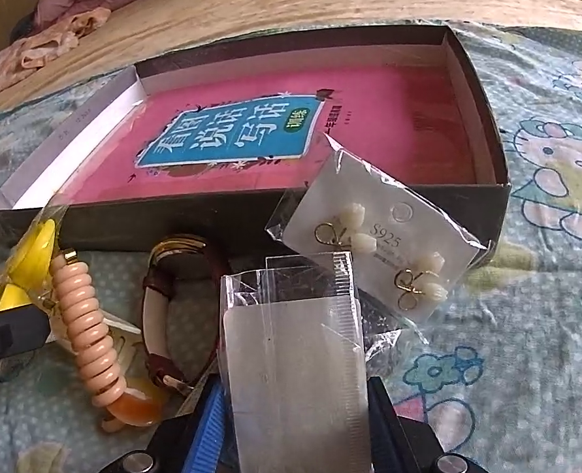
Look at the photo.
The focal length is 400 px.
(1) For this photo, is point (462, 296) or point (209, 270) closer to the camera? Reply in plain English.
Solution: Point (462, 296), by the look of it.
(2) For this photo, is point (27, 42) or point (439, 0) closer to the camera? Reply in plain English.
Solution: Point (439, 0), by the look of it.
(3) For this photo, is point (142, 319) or point (417, 319) closer to the camera? Reply in plain English.
Solution: Point (417, 319), by the look of it.
(4) Give an estimate of the distance between point (439, 0) and point (27, 42). Reply in plain English.
Solution: Best guess: 1.117 metres.
